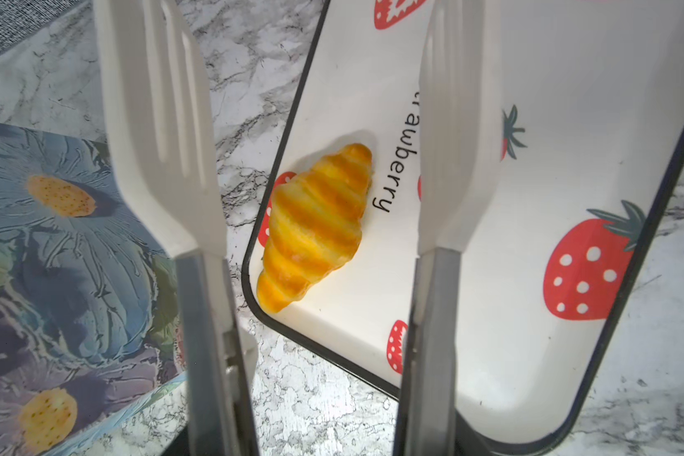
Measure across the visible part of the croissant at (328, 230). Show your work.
Actual span ≈ 7.1 cm
Edge pixels: (269, 221), (361, 236)
Span in pixels = √((361 - 269)² + (236 - 221)²) = 93 px
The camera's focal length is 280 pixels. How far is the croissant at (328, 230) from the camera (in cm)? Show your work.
Depth = focal length · actual span / span in pixels = 280 · 7.1 / 93 = 21.4 cm
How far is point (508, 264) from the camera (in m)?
0.204
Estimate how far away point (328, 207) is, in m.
0.205
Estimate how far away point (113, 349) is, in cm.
16.9
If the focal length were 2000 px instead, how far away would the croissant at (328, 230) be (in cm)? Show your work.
Depth = focal length · actual span / span in pixels = 2000 · 7.1 / 93 = 152.7 cm
